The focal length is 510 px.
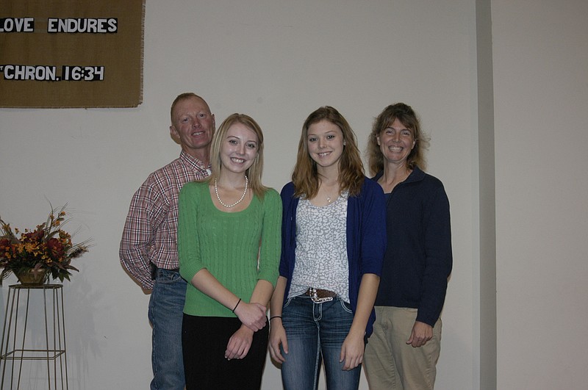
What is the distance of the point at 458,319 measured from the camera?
10.7 ft

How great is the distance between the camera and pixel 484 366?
316 centimetres

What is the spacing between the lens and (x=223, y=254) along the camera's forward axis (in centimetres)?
187

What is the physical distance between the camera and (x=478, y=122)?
330 centimetres

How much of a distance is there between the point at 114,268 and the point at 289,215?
1.75 metres

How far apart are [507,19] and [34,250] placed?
3092 millimetres

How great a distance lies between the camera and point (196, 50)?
3.34m

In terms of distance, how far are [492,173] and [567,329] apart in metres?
0.99

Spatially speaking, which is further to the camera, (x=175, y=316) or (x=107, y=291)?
(x=107, y=291)

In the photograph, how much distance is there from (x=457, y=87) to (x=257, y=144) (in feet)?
6.16

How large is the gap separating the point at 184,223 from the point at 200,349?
0.46 m

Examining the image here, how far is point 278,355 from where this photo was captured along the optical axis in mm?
1918

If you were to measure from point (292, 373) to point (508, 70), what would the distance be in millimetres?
2237

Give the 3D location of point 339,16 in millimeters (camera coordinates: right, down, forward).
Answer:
(304, -1184, 3357)

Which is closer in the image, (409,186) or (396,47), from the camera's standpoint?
(409,186)

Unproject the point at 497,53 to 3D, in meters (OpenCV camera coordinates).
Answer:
(1.23, -0.86, 3.06)

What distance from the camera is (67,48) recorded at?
333 centimetres

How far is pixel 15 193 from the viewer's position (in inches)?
130

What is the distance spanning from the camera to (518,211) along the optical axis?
297 centimetres

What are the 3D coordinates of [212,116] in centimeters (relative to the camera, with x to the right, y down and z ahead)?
(-43, -41, 266)
